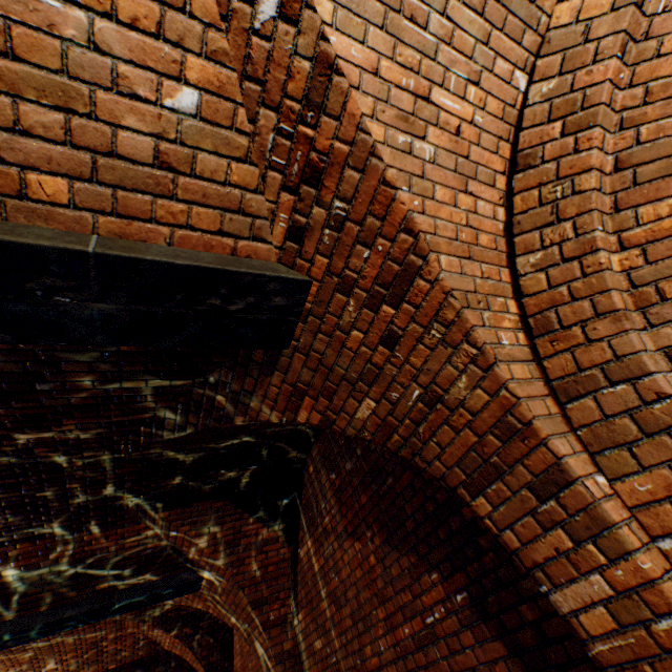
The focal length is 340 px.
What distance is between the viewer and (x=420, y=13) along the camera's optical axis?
154 cm

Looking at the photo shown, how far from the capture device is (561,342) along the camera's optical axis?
5.39 feet

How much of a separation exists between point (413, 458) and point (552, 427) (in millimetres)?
823

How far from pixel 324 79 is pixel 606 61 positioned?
1.30 metres

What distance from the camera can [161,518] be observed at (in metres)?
3.95

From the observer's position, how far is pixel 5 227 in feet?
4.51

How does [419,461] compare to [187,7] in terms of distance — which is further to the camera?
[419,461]

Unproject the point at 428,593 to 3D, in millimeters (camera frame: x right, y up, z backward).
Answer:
(691, -1916, -2498)

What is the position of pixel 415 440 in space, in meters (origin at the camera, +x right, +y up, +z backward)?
(0.48, -0.64, -2.05)

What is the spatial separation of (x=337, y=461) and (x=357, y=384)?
1.92 meters

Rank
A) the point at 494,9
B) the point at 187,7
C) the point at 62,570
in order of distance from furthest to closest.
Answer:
the point at 62,570
the point at 494,9
the point at 187,7

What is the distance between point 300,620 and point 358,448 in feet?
9.48

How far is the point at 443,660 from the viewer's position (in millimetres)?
2354

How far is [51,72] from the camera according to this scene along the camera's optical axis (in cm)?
126

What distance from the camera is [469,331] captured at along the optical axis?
5.46 feet

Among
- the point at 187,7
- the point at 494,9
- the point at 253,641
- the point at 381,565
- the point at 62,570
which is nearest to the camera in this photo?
the point at 187,7

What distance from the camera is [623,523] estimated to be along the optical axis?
1.34 m

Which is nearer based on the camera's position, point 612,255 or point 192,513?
point 612,255

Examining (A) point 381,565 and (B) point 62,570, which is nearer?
(A) point 381,565

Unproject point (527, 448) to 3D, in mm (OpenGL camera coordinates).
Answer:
(903, -532, -1584)

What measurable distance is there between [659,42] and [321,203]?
163 centimetres

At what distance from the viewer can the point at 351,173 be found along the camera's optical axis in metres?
1.63

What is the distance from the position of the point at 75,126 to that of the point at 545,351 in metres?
2.33
